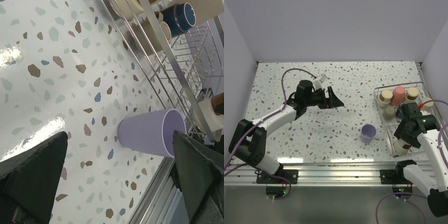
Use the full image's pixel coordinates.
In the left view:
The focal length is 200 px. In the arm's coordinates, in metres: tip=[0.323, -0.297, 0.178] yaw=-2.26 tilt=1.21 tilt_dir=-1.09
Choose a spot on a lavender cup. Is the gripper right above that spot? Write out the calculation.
Lavender cup: at (149, 130)
Going straight down, the gripper lands at: (30, 136)
Gap right in the picture: about 0.149 m
Gap up in the picture: about 0.011 m
Picture right, in the arm's axes = (cos(yaw), sin(yaw)) = (cos(-2.26), sin(-2.26)) = (-0.636, -0.772)
Picture up, in the arm's axes = (-sin(yaw), cos(yaw)) = (0.772, -0.636)
Move = gap right * picture right + gap up * picture up = 0.149 * (-0.636, -0.772) + 0.011 * (0.772, -0.636) = (-0.086, -0.122) m
New position = tip + move = (0.323, -0.297) + (-0.086, -0.122) = (0.237, -0.419) m
Length of the move = sqrt((-0.086)^2 + (-0.122)^2) = 0.149 m
Lined up (within 0.02 m)? 0.149 >= 0.02, so no
